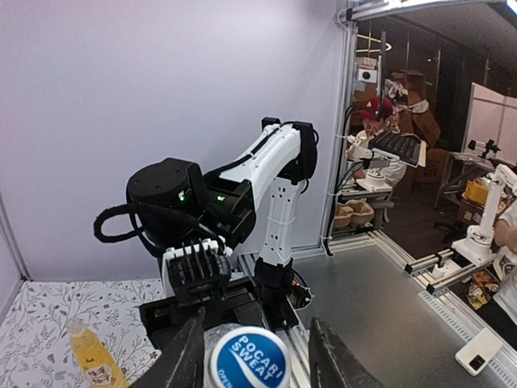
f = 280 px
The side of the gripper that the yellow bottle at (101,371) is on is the left.
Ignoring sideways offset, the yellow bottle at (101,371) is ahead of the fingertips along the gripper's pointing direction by 4.2 inches.
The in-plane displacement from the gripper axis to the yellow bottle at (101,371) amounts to 9.7 inches to the left and 12.3 inches down.
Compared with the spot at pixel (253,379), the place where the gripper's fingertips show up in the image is higher.
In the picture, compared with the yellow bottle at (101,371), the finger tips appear higher.
